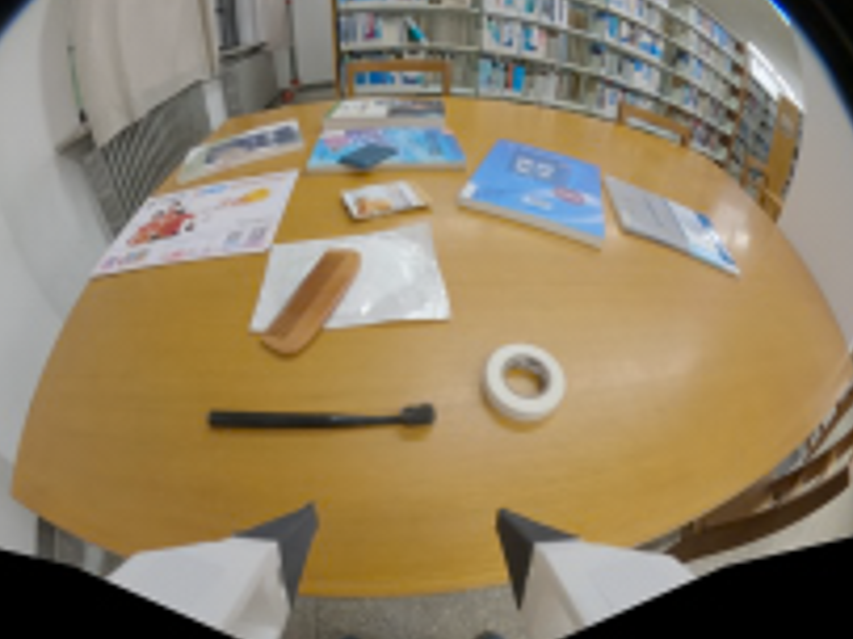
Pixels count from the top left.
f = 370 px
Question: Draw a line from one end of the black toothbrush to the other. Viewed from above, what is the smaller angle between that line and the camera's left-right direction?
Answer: 5 deg

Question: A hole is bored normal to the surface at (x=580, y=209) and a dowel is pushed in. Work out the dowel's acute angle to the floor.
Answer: 89 deg

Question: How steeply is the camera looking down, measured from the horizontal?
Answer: 48 deg

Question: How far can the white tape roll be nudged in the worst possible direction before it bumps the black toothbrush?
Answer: 42 mm

